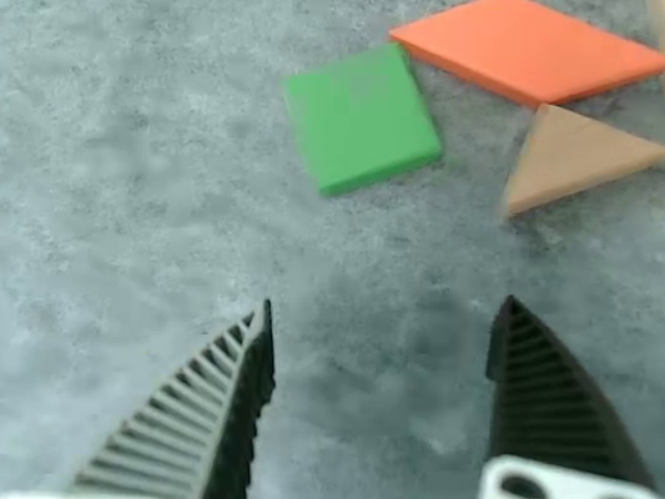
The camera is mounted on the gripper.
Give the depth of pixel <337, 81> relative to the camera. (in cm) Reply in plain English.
It's about 14.5 cm away.
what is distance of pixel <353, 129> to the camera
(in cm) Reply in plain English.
14.3 cm.
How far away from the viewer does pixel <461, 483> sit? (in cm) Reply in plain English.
Close to 13.1 cm.
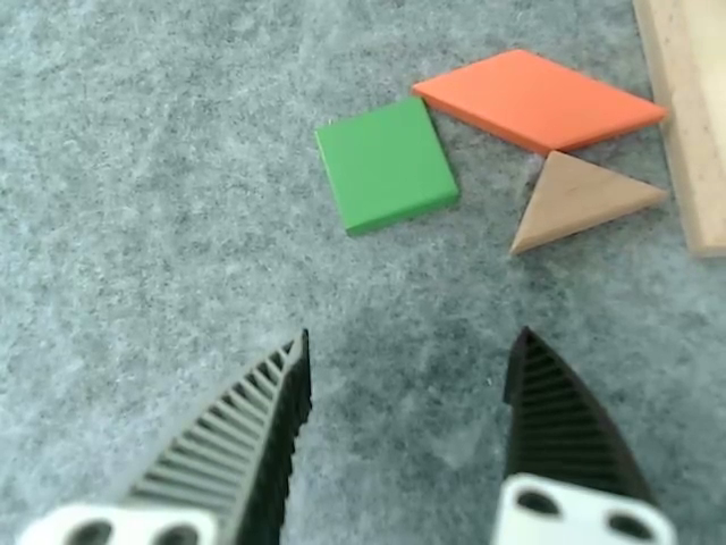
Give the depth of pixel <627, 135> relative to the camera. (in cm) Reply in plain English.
It's about 14.7 cm away.
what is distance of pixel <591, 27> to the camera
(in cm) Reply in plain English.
15.5 cm.
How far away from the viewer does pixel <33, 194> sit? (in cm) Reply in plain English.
Close to 15.6 cm.
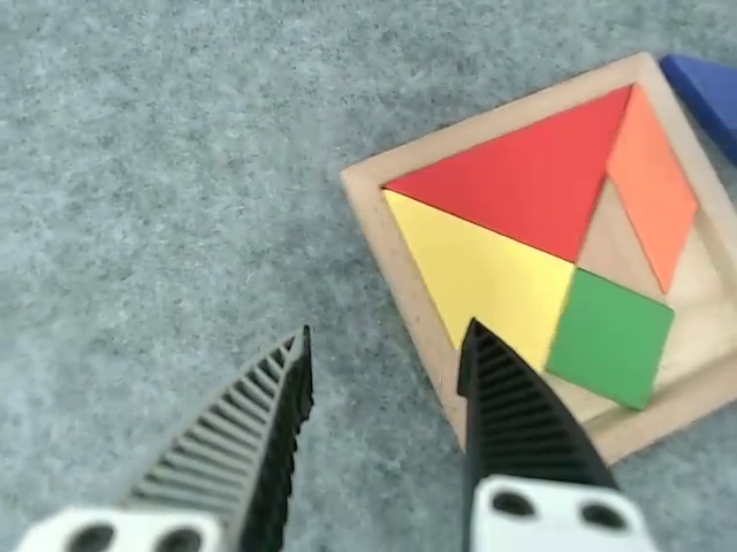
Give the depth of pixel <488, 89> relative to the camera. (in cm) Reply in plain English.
It's about 17.7 cm away.
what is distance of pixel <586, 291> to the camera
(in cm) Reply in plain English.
16.2 cm.
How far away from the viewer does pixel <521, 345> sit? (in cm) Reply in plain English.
Close to 15.9 cm.
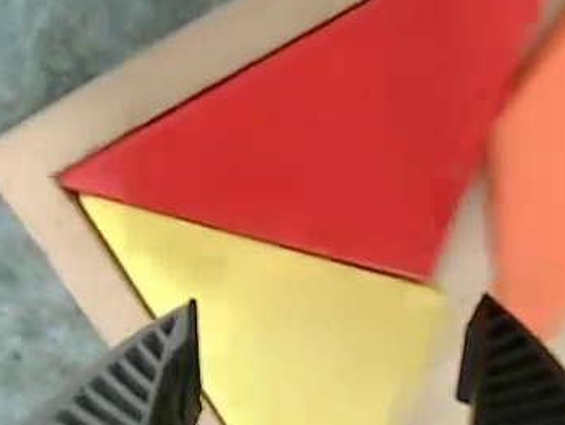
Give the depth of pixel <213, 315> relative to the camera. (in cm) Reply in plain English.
It's about 12.8 cm away.
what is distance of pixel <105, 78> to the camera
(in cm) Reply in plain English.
11.4 cm.
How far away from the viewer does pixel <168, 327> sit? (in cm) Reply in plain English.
Close to 11.1 cm.
